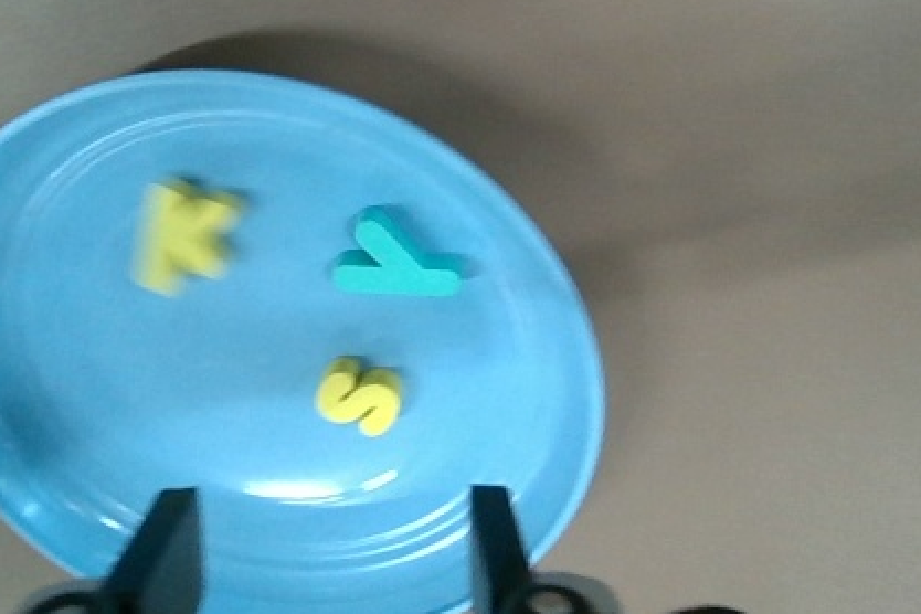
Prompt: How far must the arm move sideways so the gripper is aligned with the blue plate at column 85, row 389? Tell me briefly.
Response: Maybe 8.5 centimetres to the left.

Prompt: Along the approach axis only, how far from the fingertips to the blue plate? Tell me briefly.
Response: Around 10.2 centimetres forward.

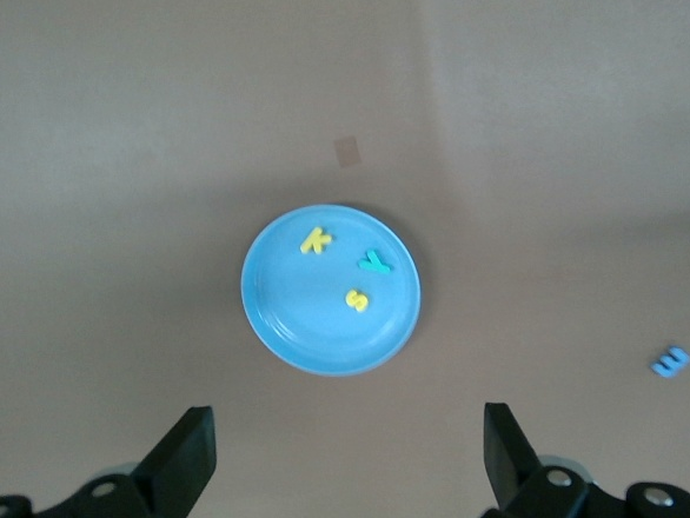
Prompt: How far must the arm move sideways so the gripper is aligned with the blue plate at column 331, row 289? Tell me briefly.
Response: Maybe 4.6 centimetres to the left.

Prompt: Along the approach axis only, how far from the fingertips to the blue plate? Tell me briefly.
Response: Around 35.5 centimetres forward.

